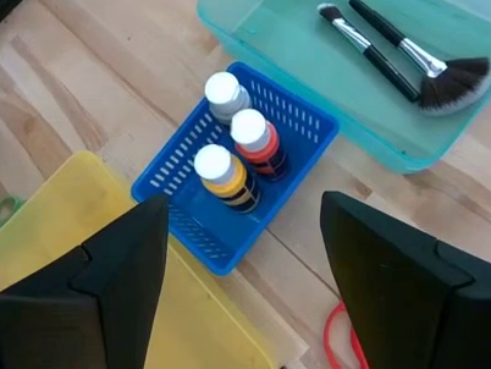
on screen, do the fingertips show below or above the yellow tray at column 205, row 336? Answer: above
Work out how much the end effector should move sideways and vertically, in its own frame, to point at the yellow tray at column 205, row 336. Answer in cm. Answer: 2 centimeters to the left / 22 centimeters down
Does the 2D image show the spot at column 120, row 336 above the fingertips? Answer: no
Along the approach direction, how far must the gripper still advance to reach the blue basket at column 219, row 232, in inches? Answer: 9 inches
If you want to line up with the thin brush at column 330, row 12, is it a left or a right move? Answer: right
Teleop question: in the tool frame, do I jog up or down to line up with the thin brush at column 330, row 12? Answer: up
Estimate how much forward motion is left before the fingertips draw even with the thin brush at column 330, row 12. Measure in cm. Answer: 33 centimeters
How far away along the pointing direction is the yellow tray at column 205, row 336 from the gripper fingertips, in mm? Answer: 167 millimeters
